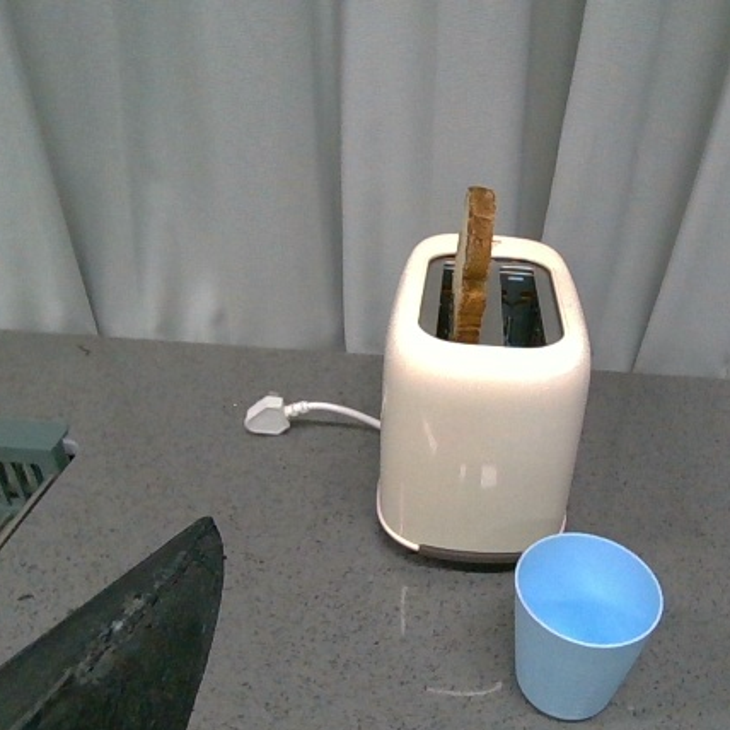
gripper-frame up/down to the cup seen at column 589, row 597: 9.1 inches down
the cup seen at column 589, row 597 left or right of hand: right
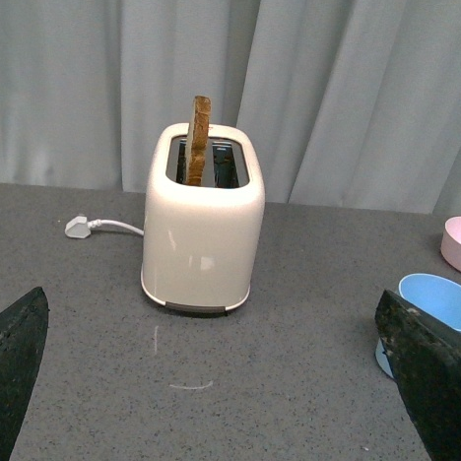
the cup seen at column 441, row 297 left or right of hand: right
